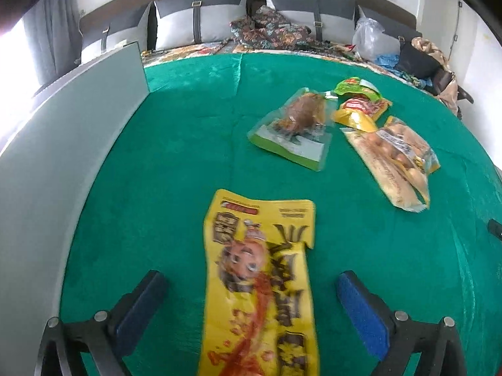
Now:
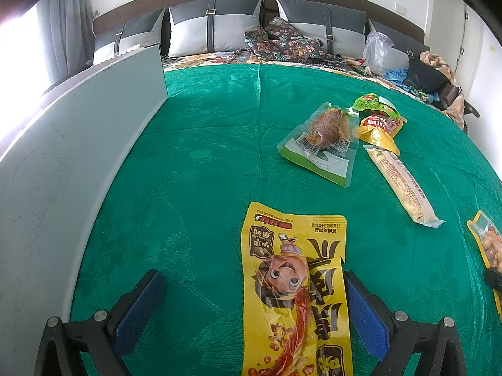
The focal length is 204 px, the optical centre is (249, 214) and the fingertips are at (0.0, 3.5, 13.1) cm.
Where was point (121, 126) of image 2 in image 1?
[102, 123]
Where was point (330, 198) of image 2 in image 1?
[301, 183]
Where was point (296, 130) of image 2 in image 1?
[267, 116]
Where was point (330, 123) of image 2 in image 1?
[303, 107]
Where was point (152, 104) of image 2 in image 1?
[133, 100]
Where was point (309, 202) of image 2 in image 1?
[279, 188]
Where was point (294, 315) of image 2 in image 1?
[253, 300]
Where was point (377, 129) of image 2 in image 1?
[356, 111]
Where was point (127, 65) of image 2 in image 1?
[107, 65]
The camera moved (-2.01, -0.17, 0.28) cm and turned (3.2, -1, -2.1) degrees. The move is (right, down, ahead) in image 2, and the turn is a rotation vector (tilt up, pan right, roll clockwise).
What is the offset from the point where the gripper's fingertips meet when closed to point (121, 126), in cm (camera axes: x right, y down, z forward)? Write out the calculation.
Match in image 1: (102, 123)
Lens distortion: too large to triangulate
Depth by eye ≈ 16.5 cm
Right of the camera ≈ -13.1 cm
Down from the camera ≈ -9.1 cm
Offset = (right, down, depth) - fingertips = (-13.1, -9.1, 16.5) - (0.0, 3.5, 13.1) = (-13.1, -12.6, 3.4) cm
Between the fingers? no
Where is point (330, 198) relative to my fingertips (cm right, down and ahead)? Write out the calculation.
Match in image 1: (301, 183)
Lens distortion: too large to triangulate
Depth by eye ≈ 14.9 cm
Right of the camera ≈ 6.3 cm
Down from the camera ≈ -1.2 cm
Offset = (right, down, depth) - fingertips = (6.3, -1.2, 14.9) - (0.0, 3.5, 13.1) = (6.3, -4.7, 1.8) cm
Between the fingers? no
